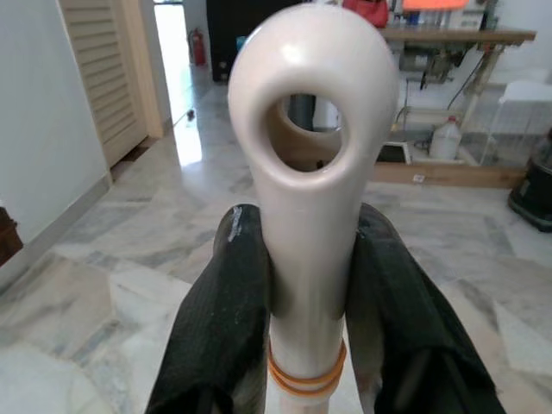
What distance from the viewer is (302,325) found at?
8.6 cm

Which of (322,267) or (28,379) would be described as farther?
(28,379)

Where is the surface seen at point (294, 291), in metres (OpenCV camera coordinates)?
(0.004, 0.019, 0.079)

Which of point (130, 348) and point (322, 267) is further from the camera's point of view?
point (130, 348)

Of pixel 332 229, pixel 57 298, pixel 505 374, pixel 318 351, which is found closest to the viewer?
pixel 332 229

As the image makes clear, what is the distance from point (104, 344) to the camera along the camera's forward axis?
0.95 m

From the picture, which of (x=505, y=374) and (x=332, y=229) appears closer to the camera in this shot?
(x=332, y=229)

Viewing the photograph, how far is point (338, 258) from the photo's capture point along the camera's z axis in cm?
7.5

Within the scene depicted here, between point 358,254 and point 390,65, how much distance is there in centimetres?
4.3

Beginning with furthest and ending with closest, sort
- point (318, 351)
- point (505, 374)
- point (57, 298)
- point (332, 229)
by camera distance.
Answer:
point (57, 298)
point (505, 374)
point (318, 351)
point (332, 229)

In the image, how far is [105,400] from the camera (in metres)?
0.83

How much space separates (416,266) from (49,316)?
3.989 feet

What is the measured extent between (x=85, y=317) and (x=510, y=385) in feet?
3.73

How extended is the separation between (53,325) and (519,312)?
1.34 m

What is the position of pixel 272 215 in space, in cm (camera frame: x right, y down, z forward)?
(-0.1, 0.2, 7.0)

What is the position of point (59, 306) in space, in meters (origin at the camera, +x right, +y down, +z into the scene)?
(-0.659, 0.300, 1.053)

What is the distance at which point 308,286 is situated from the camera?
7.8 cm

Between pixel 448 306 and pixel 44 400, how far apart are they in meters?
1.05

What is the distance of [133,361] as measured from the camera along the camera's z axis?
0.91 meters

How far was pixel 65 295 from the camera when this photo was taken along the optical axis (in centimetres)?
109.5

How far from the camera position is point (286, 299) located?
0.08 meters

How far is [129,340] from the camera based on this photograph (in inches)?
37.87

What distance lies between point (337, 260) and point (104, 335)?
1082mm
